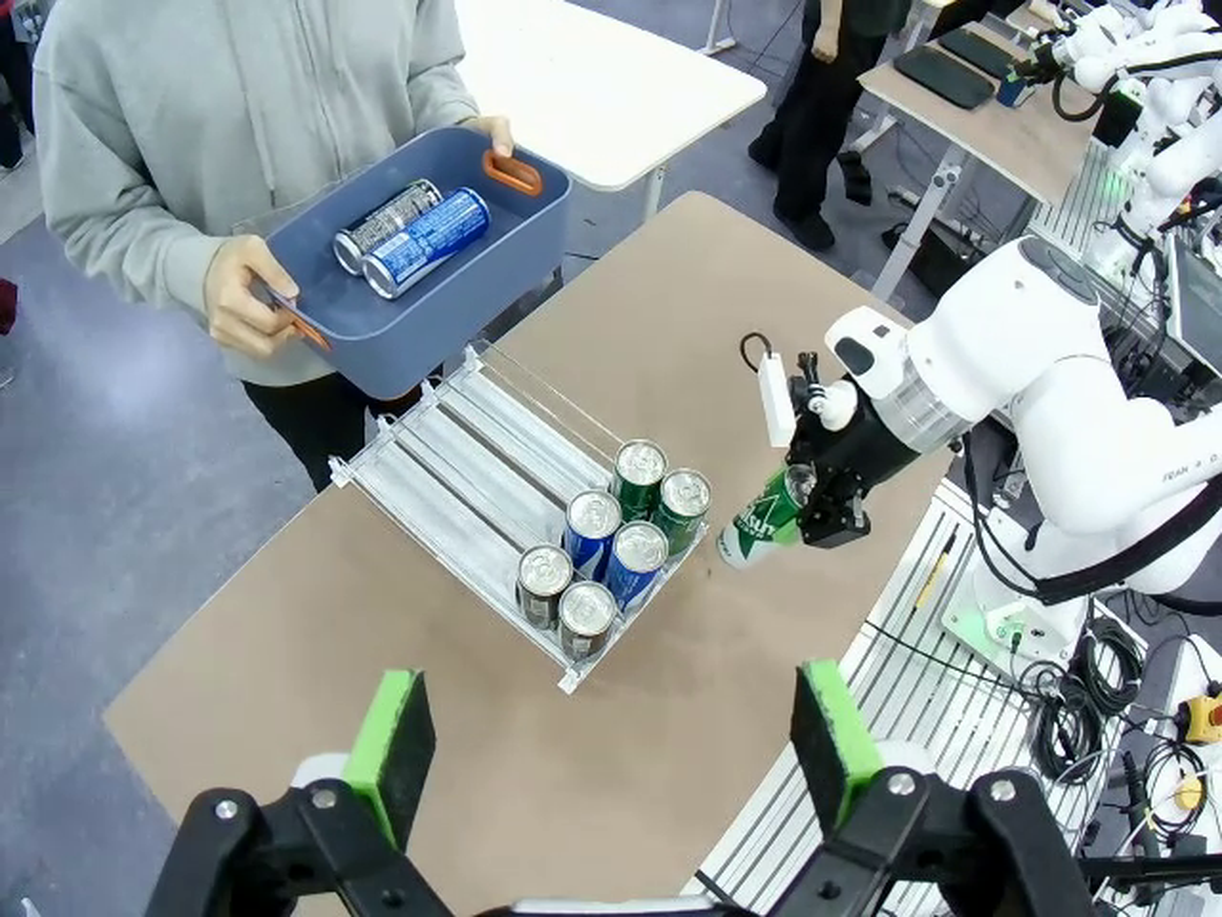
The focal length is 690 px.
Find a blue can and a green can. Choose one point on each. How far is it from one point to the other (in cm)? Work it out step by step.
Blue can: pixel (443, 230), depth ~ 64.5 cm
Green can: pixel (680, 511), depth ~ 65.5 cm
Offset across the image ~ 36.3 cm
Depth offset = 65.5 - 64.5 = 1.0 cm
Straight-line distance = sqrt(offset across the image**2 + depth offset**2) = sqrt(36.3**2 + 1.0**2) = 36.3 cm
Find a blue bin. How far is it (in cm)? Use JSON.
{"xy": [384, 344], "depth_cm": 55.8}
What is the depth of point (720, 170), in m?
2.616
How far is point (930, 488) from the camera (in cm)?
87.9
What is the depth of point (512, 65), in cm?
129.7
